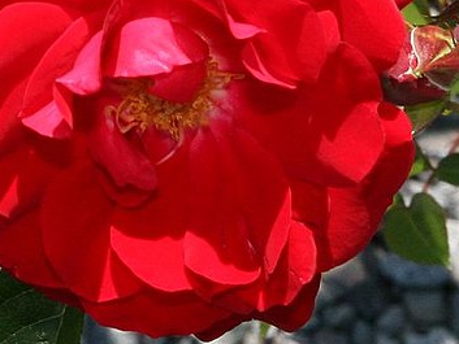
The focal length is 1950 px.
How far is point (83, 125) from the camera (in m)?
0.285
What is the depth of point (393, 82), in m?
0.287
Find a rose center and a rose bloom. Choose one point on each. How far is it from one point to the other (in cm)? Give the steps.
Rose center: at (167, 109), depth ≈ 29.8 cm
Rose bloom: at (168, 74), depth ≈ 27.8 cm
Difference in the image plane ≈ 0.6 cm
Depth difference = 29.8 − 27.8 = 2.0 cm
Total distance = √(difference in the image plane² + depth difference²) = √(0.6² + 2.0²) = 2.1 cm
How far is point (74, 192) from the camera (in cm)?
28.7
